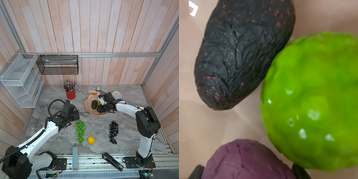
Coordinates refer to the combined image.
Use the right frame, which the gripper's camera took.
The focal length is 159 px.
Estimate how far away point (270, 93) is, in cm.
7.5
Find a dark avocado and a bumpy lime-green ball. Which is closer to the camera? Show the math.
Dark avocado: at (245, 40), depth ≈ 8.8 cm
Bumpy lime-green ball: at (332, 101), depth ≈ 5.8 cm
Compare the depths: 5.8 < 8.8
Closer to the camera: bumpy lime-green ball
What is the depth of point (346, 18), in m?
0.11
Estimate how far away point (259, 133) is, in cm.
13.6
